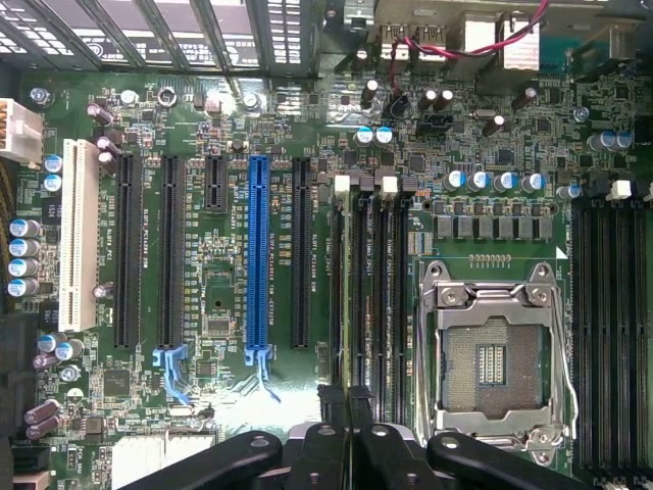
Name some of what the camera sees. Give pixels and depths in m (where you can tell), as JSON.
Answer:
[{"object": "CPU socket", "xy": [495, 351], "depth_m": 0.202}, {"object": "ram", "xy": [346, 307]}]

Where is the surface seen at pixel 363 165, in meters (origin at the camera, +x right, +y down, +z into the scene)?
(0.019, -0.042, 0.204)

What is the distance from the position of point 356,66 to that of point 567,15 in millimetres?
98

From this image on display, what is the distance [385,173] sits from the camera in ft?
0.664

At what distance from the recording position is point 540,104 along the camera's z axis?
0.211 meters

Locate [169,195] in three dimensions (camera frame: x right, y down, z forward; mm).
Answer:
(-76, -26, 195)

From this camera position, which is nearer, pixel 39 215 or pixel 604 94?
pixel 39 215

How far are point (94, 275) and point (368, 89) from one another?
15.9 cm

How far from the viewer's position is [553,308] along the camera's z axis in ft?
0.665

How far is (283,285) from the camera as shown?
199mm

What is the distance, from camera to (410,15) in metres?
0.181

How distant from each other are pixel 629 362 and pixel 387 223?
5.77 inches

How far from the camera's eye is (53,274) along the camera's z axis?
19.1cm

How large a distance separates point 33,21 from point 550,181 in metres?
0.246

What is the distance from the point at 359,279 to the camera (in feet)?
0.657

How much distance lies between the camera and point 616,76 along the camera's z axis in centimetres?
21.5

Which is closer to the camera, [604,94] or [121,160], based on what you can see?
[121,160]
